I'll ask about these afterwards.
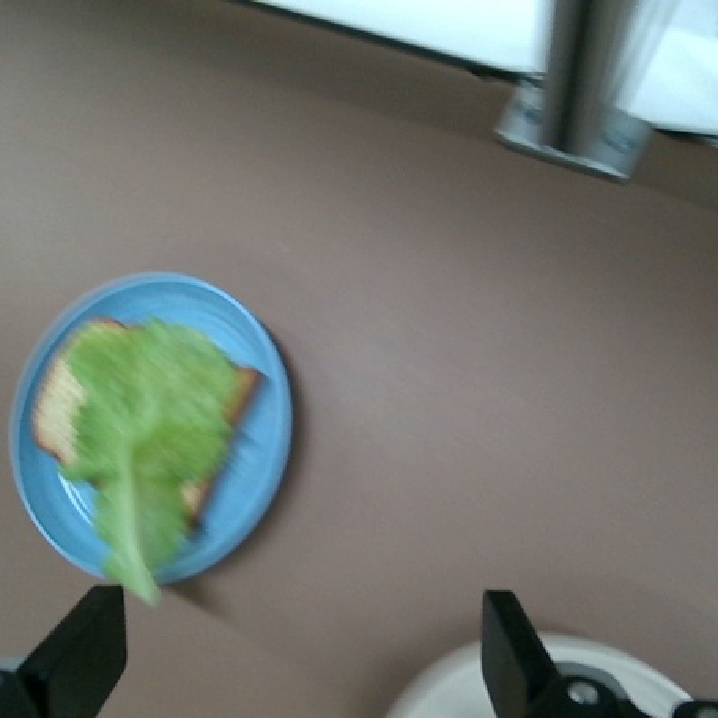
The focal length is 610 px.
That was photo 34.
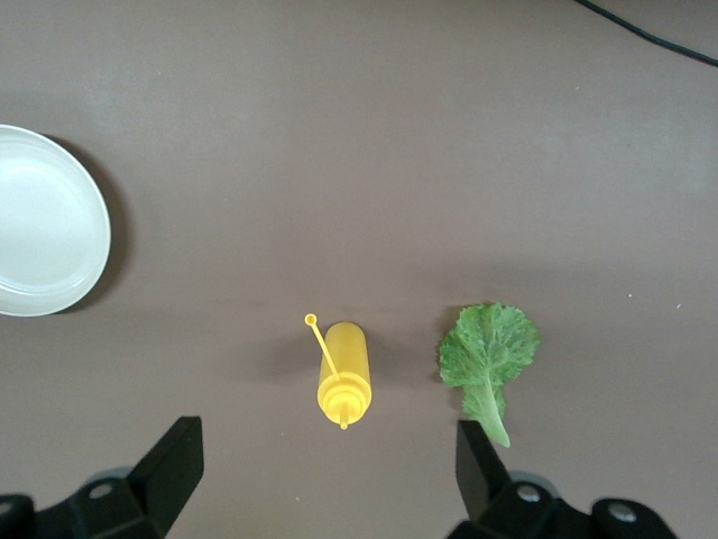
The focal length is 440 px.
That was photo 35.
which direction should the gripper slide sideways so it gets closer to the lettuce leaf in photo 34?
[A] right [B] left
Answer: B
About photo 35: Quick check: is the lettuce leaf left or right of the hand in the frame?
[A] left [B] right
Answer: B
